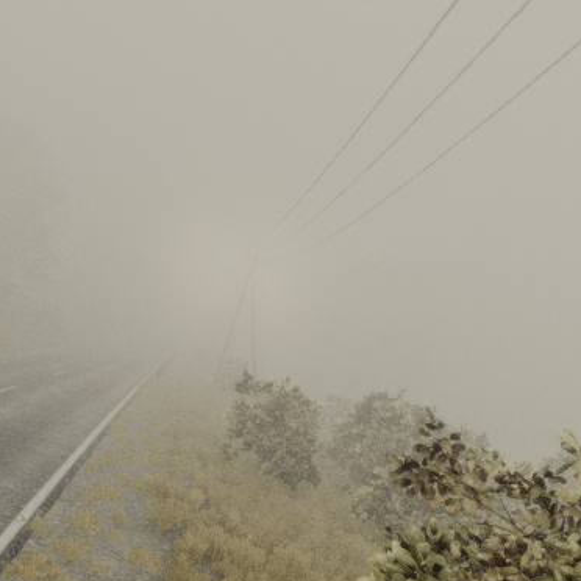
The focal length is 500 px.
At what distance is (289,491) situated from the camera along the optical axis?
14.0m

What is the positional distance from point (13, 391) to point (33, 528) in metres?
10.2

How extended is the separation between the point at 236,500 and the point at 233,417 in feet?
11.7

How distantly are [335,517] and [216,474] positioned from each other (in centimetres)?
343

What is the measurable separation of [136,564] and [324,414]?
87.5 feet

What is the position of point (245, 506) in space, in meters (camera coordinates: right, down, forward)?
(-1.09, 5.06, 11.24)

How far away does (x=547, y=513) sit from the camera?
14.8 ft

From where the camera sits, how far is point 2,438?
10512mm

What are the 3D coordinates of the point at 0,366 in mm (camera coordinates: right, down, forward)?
(-12898, 3406, 20225)

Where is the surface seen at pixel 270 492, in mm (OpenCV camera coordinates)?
(-601, 5503, 13200)

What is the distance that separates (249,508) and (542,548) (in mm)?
8021

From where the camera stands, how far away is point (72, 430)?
13285 mm

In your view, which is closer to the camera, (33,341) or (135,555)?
(135,555)

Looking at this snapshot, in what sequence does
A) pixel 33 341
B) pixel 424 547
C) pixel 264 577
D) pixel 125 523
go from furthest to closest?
pixel 33 341, pixel 125 523, pixel 264 577, pixel 424 547

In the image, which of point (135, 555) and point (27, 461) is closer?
point (135, 555)

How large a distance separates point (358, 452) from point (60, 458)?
27.7ft

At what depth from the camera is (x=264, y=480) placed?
13.9 m

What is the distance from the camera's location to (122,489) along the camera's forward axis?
33.9 feet

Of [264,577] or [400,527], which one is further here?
[400,527]

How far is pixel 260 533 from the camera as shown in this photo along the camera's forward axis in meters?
9.77

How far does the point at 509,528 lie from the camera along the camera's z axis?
4.74m

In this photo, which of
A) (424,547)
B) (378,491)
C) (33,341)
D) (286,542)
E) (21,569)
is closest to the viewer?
(424,547)
